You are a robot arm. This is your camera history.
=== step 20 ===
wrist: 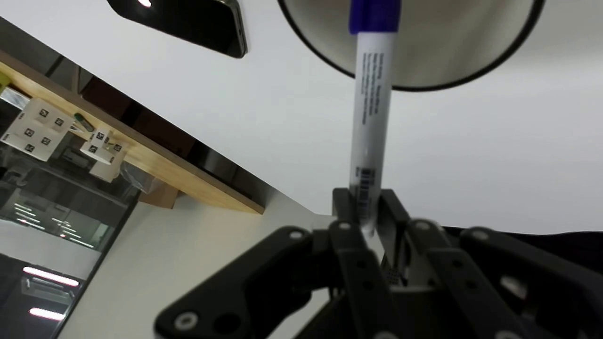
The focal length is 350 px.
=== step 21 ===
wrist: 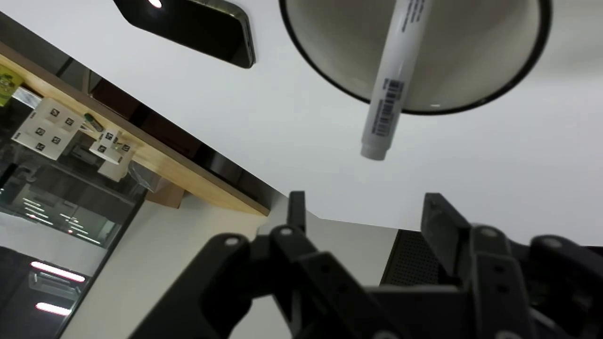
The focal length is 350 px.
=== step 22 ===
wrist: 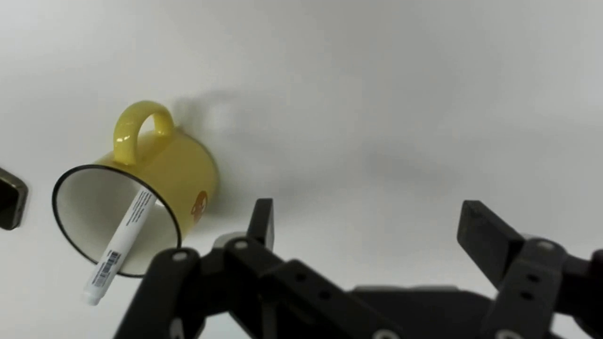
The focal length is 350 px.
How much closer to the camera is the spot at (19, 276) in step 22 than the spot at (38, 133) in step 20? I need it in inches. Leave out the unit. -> 27.1
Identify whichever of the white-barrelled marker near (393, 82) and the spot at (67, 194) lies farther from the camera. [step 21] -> spot at (67, 194)
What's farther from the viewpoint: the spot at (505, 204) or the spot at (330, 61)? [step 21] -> spot at (505, 204)
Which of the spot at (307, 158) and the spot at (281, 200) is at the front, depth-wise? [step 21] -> spot at (307, 158)
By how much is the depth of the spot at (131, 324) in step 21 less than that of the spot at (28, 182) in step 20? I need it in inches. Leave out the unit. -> 70.3
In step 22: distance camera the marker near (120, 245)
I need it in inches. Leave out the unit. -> 10.2
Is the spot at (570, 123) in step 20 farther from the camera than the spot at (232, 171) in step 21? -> no
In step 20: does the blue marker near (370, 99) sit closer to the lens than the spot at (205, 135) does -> yes
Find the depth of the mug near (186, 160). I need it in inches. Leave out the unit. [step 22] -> 10.6
